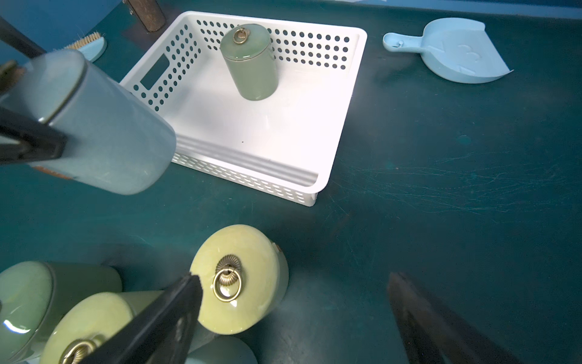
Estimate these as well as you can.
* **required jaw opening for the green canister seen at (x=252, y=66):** 0.074 meters
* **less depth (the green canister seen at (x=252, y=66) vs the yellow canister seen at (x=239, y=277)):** the yellow canister
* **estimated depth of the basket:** 0.264 meters
